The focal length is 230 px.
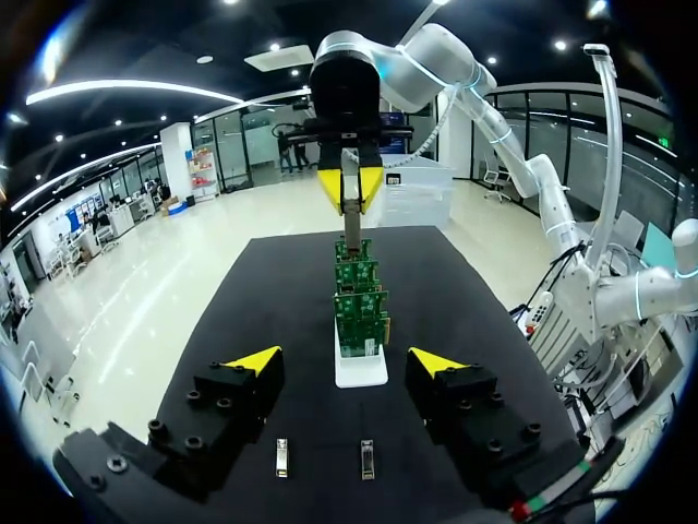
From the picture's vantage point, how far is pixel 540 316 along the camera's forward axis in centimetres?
53.6

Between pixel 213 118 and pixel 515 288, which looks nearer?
pixel 515 288

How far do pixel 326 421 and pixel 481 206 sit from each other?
4.26 metres

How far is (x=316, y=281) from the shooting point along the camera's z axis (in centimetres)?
56.0

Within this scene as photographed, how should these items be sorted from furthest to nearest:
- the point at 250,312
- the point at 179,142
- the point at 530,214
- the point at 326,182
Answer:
the point at 179,142 > the point at 530,214 > the point at 250,312 > the point at 326,182

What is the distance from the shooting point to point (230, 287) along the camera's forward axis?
1.787 feet

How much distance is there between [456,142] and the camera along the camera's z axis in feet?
14.97

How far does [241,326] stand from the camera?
0.43 meters

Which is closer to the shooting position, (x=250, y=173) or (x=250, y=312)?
(x=250, y=312)

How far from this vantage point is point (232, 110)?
14.309ft

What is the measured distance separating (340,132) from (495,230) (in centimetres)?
317.9

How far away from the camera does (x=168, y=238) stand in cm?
309.8

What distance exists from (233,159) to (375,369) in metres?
6.36

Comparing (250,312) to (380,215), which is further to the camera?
(380,215)

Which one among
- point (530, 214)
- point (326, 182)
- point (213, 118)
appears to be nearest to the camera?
point (326, 182)

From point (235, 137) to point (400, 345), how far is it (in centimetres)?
641.9

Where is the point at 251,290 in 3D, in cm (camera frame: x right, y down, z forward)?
(-24.8, 6.3, 53.1)

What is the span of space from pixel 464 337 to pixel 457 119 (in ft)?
19.10

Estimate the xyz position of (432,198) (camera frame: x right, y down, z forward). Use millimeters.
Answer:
(912, -759, 2393)

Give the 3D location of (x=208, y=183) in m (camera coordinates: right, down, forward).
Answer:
(-3.696, -2.122, 4.864)

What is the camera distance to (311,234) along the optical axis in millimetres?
808

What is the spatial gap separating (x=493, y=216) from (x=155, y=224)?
717.4 cm

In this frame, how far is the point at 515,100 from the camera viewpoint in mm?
2899
